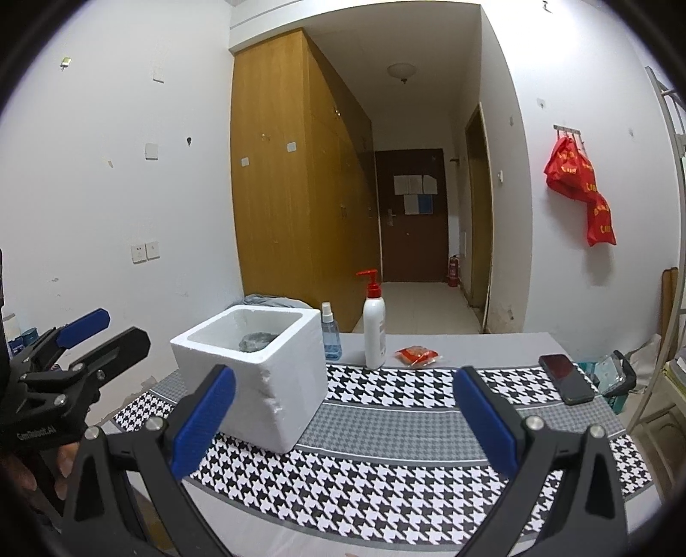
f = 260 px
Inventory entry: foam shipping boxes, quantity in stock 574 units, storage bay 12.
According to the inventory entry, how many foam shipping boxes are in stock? 574 units
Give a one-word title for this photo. Tabletop
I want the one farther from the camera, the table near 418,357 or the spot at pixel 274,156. spot at pixel 274,156
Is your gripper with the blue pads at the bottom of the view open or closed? It is open, with a wide gap between its blue pads.
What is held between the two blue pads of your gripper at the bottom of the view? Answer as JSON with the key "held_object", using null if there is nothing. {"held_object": null}
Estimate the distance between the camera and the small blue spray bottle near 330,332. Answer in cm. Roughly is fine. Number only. 57
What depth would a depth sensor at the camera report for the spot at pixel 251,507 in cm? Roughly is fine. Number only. 22
